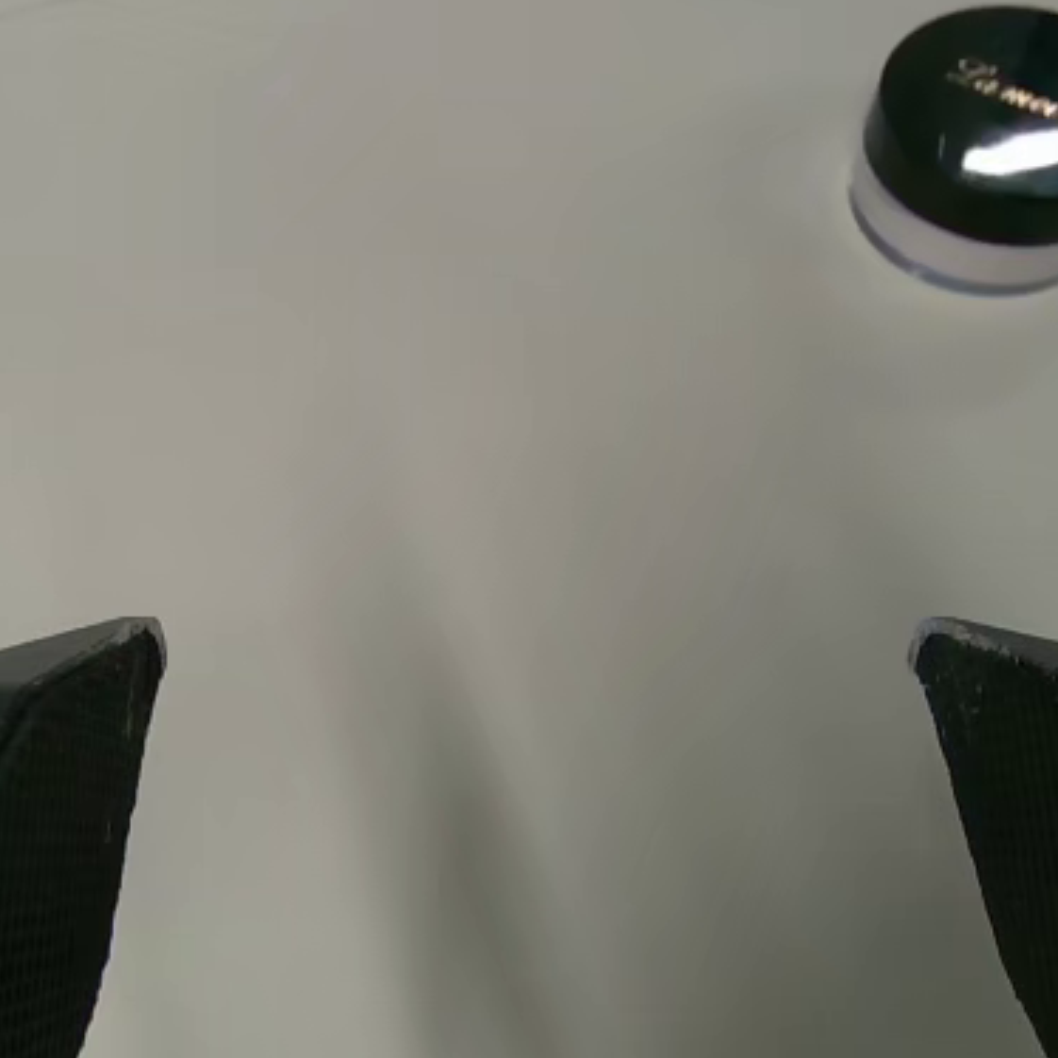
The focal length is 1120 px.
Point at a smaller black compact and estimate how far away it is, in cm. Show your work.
Location: (1019, 125)
Edges: (965, 286), (1055, 15)
Size in the image = sqrt((1055 - 965)^2 + (286 - 15)^2) = 286 px
Physical size ≈ 5.8 cm
Distance from the camera = focal length * physical size / size in the image = 1120 * 5.8 / 286 = 22.7 cm
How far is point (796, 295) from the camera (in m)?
0.23
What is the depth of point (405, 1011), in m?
0.17
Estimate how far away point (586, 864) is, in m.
0.18
